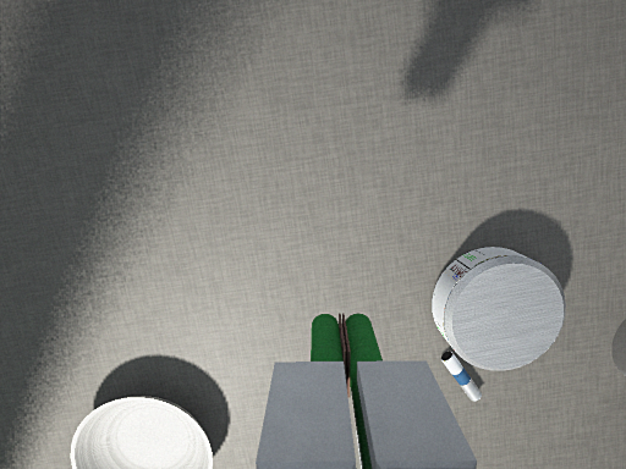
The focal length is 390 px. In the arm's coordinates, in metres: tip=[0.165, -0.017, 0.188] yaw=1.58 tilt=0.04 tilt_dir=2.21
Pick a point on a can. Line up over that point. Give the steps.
Can: at (498, 308)
Where the gripper would land: (325, 259)
Gap right in the image ≈ 0.115 m
Gap up in the image ≈ -0.027 m
Image right, in the arm's axes = (cos(yaw), sin(yaw)) = (cos(1.58), sin(1.58)) = (-0.009, 1.000)
Image up, in the arm's axes = (-sin(yaw), cos(yaw)) = (-1.000, -0.009)
Move = gap right · image right + gap up · image up = 0.115 · (-0.009, 1.000) + (-0.027) · (-1.000, -0.009) = (0.026, 0.115) m
New position = tip + move = (0.165, -0.017) + (0.026, 0.115) = (0.191, 0.098) m
Length of the move = √(0.026² + 0.115²) = 0.118 m
Lined up before moving (within 0.02 m)? 0.118 ≥ 0.02, so no
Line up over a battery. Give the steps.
Battery: at (461, 375)
Where the gripper would land: (325, 259)
Gap right in the image ≈ 0.104 m
Gap up in the image ≈ -0.092 m
Image right, in the arm's axes = (cos(yaw), sin(yaw)) = (cos(1.58), sin(1.58)) = (-0.009, 1.000)
Image up, in the arm's axes = (-sin(yaw), cos(yaw)) = (-1.000, -0.009)
Move = gap right · image right + gap up · image up = 0.104 · (-0.009, 1.000) + (-0.092) · (-1.000, -0.009) = (0.091, 0.105) m
New position = tip + move = (0.165, -0.017) + (0.091, 0.105) = (0.256, 0.088) m
Length of the move = √(0.091² + 0.105²) = 0.139 m
Lined up before moving (within 0.02 m)? 0.139 ≥ 0.02, so no
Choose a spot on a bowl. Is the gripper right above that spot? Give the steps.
Bowl: at (141, 437)
Where the gripper would land: (325, 259)
Gap right in the image ≈ -0.150 m
Gap up in the image ≈ -0.145 m
Image right, in the arm's axes = (cos(yaw), sin(yaw)) = (cos(1.58), sin(1.58)) = (-0.009, 1.000)
Image up, in the arm's axes = (-sin(yaw), cos(yaw)) = (-1.000, -0.009)
Move = gap right · image right + gap up · image up = -0.150 · (-0.009, 1.000) + (-0.145) · (-1.000, -0.009) = (0.146, -0.149) m
New position = tip + move = (0.165, -0.017) + (0.146, -0.149) = (0.311, -0.166) m
Length of the move = √(0.146² + (-0.149)²) = 0.209 m
Lined up (within 0.02 m)? 0.209 ≥ 0.02, so no
